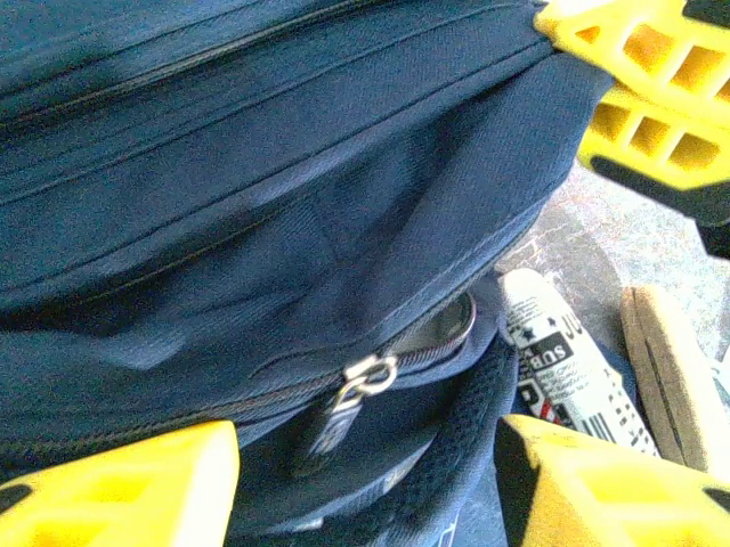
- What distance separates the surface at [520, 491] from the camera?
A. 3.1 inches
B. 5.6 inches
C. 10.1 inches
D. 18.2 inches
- A
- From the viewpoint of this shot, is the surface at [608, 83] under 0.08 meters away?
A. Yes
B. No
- B
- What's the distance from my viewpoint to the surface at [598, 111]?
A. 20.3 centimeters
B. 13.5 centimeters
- B
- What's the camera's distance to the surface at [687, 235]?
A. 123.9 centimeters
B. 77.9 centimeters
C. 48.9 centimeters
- C
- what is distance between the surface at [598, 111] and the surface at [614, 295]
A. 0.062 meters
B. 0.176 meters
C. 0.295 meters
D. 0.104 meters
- C
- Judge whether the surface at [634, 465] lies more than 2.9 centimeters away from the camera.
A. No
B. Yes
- B
